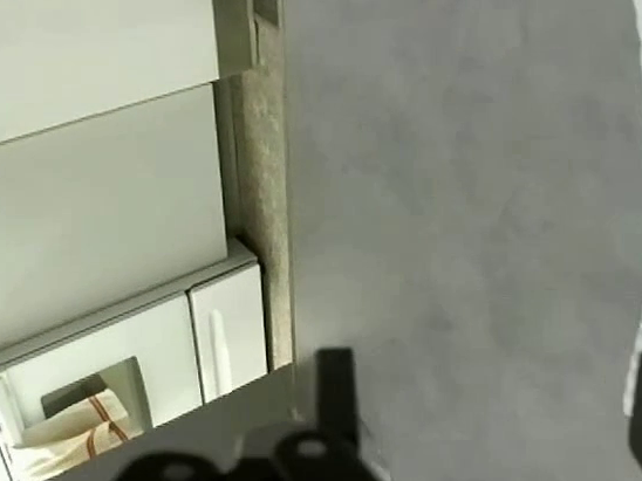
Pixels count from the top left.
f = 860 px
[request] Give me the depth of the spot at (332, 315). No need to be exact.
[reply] 65 cm
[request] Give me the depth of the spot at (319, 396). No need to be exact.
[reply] 14 cm
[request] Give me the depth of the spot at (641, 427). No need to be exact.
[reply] 16 cm
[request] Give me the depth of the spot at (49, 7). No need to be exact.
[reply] 183 cm
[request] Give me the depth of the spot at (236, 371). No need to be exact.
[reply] 270 cm
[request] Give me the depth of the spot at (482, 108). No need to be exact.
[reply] 44 cm
